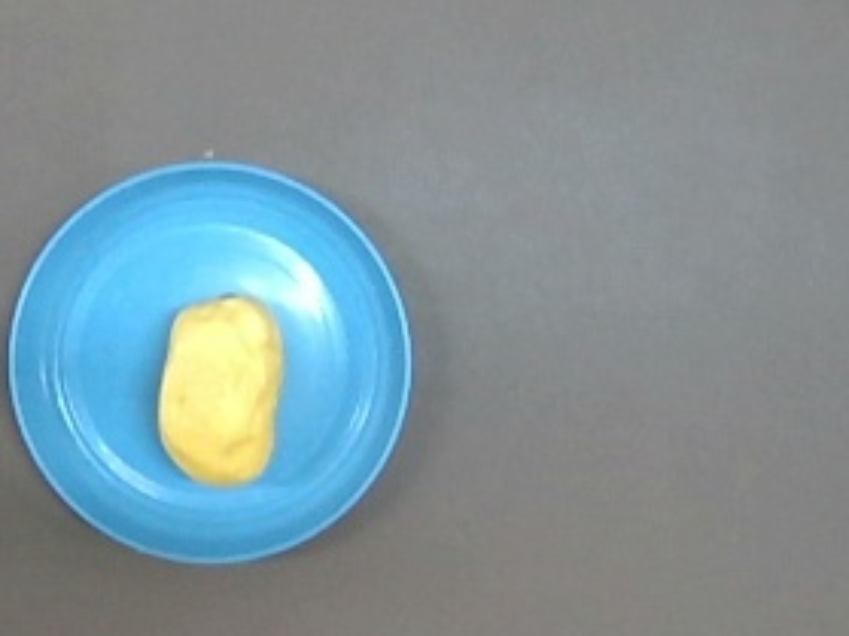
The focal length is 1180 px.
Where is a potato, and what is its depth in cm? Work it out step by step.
Position in the image: (223, 391)
Edge pixels: (209, 482), (233, 297)
Span in pixels = √((233 − 209)² + (482 − 297)²) = 187 px
Actual span ≈ 8.8 cm
Distance from the camera = focal length × actual span ÷ span in pixels = 1180 × 8.8 ÷ 187 = 55.5 cm
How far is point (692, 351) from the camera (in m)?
0.597
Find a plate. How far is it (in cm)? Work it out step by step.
Position in the image: (80, 369)
Edge pixels: (7, 363), (412, 363)
Span in pixels = 412 − 7 = 405 px
Actual span ≈ 19.9 cm
Distance from the camera = focal length × actual span ÷ span in pixels = 1180 × 19.9 ÷ 405 = 58.0 cm
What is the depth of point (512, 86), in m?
0.591
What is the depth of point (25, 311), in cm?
57.8
